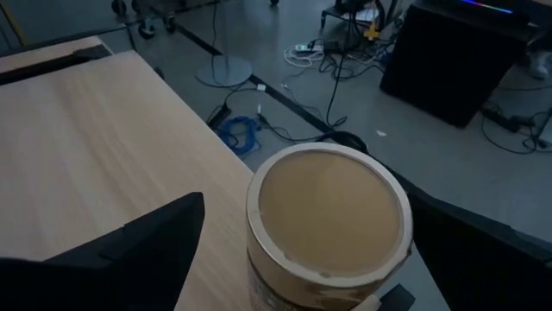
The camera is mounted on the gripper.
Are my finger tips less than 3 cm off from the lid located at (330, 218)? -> Yes.
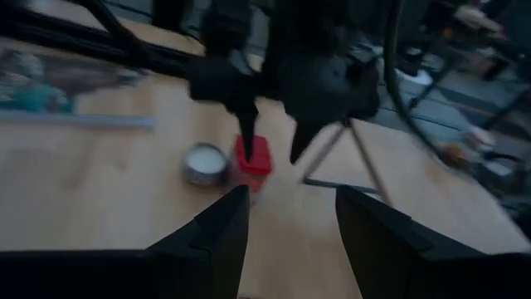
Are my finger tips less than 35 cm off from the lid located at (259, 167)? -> Yes.
